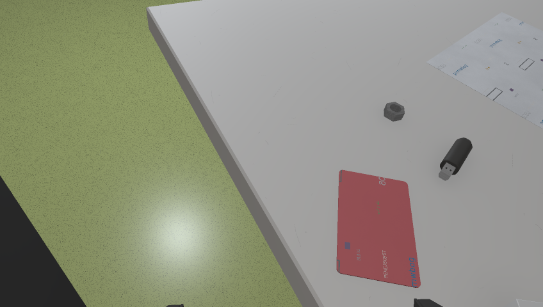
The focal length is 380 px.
### So how far away from us is the nut at <394, 111> in this picture? (in cm) Answer in a sentence.
The camera sees the nut at <394, 111> at a depth of 34.0 centimetres.

### What's the spatial distance between the plug at <455, 158> and the card at <376, 229>? (in cm) Answer in a sentence.
The distance separating the plug at <455, 158> and the card at <376, 229> is roughly 9.7 centimetres.

### Tell me if the plug at <455, 158> is nearer to the camera than 10 centimetres.
no

### what's the real distance the spot at <141, 87> to the nut at <394, 111>
(in cm) Answer in a sentence.
The direct distance between the spot at <141, 87> and the nut at <394, 111> works out to 133.0 centimetres.

### closer to camera: the card at <376, 229> or the spot at <179, 207>? Answer in a sentence.
Comparing the card at <376, 229> with the spot at <179, 207>, the nearer to the camera is the card at <376, 229>.

### At what distance from the camera does the spot at <24, 277> appear? (in cm) Answer in a sentence.
From the viewpoint of this photo, the spot at <24, 277> is 46.9 centimetres away.

### What's the range from the camera to the spot at <221, 227>? (in cm) Answer in a sentence.
From the lens, the spot at <221, 227> is about 112.5 centimetres away.

### Estimate the distance between the camera and the spot at <141, 87>. (in cm) Answer in a sentence.
The spot at <141, 87> sits 149.5 centimetres from the camera.

